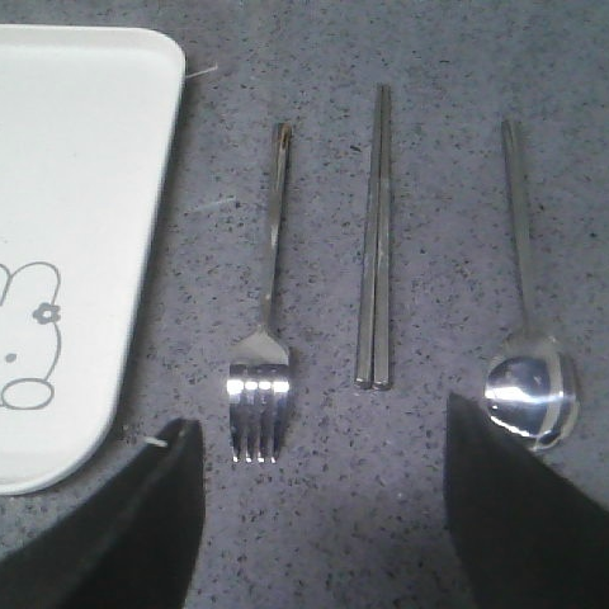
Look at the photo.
The spoon @ 529,392: nearer than 0.07 m to the end effector's fingertips?
a: No
b: Yes
Answer:
a: No
how far is the silver fork @ 259,368 off the gripper centerline, left or right?
a: left 0.03 m
b: right 0.03 m
Answer:
a: left 0.03 m
Robot, how far forward along the gripper's axis is the silver fork @ 259,368 from your fingertips?
a: 0.13 m
b: 0.20 m
Answer:
a: 0.13 m
